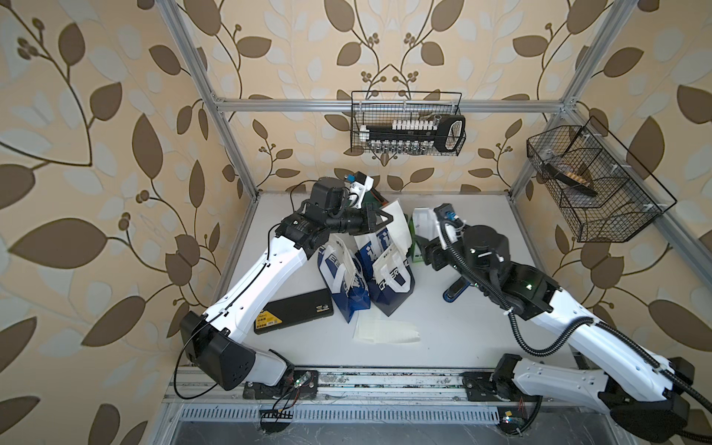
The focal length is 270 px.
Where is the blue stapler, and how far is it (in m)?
(450, 295), 0.909 m
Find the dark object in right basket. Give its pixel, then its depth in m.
(568, 181), 0.753 m
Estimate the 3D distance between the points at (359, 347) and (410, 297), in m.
0.230
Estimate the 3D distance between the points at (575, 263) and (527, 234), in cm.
25.6
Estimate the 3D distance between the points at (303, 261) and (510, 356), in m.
0.569
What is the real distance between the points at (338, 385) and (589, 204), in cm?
86.2
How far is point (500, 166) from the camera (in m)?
1.153
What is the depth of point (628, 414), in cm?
42.4
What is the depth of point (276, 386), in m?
0.637
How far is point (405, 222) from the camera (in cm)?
72.2
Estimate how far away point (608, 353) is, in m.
0.408
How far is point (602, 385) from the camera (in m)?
0.483
